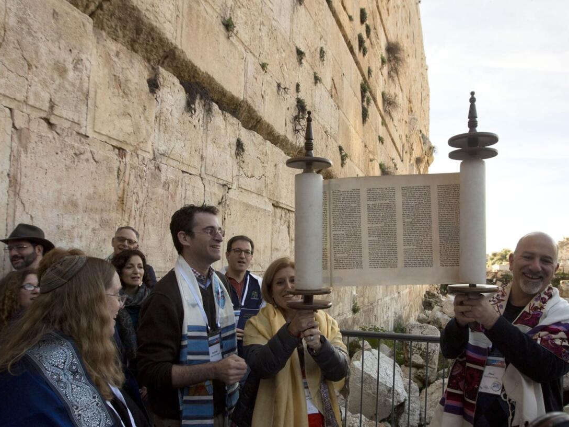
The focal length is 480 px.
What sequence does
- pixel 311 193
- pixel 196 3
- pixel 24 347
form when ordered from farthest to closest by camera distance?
pixel 196 3, pixel 311 193, pixel 24 347

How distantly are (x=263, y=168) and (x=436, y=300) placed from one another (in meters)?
17.9

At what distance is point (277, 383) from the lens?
8.12 ft

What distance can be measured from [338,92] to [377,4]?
458 cm

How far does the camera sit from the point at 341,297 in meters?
8.51

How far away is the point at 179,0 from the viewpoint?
4.02 m

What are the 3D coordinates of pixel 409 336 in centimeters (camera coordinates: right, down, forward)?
(90, 89, 351)

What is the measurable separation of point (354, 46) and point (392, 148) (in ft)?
19.0

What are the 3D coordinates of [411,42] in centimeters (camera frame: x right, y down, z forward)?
(467, -628, 1784)

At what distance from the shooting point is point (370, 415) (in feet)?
17.9

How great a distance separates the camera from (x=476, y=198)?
6.68 feet

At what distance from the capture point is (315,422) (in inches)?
99.4

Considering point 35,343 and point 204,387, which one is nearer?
point 35,343

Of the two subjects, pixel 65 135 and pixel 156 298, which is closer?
pixel 156 298

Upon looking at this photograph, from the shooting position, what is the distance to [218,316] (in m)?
2.75

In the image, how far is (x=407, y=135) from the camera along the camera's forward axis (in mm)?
18528

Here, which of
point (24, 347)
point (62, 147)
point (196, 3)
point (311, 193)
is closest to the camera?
point (24, 347)

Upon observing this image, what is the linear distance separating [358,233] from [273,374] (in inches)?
32.4

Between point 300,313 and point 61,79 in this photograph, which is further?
point 61,79

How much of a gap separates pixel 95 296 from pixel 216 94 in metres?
3.36

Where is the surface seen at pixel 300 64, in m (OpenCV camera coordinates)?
(0.22, -2.08, 6.76)

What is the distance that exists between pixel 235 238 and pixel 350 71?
6270mm

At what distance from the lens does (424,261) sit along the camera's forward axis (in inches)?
85.7
